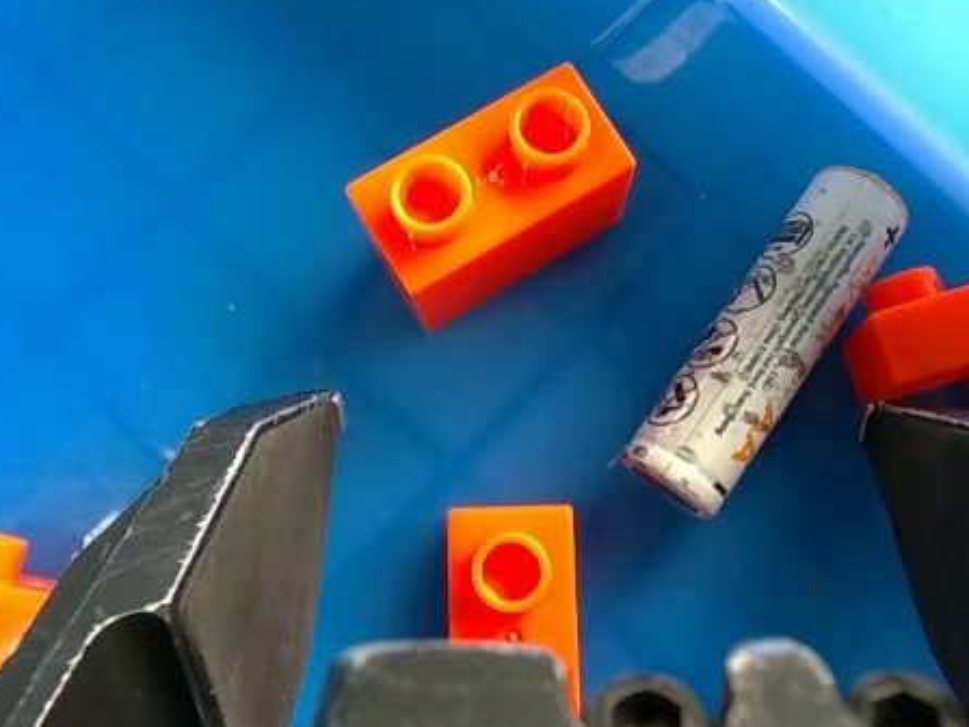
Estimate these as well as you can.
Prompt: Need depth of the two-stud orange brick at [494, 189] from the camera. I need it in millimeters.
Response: Somewhere near 99 millimeters.

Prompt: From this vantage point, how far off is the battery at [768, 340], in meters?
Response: Close to 0.10 meters.

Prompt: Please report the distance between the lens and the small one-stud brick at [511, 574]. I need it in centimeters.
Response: Approximately 10 centimeters.

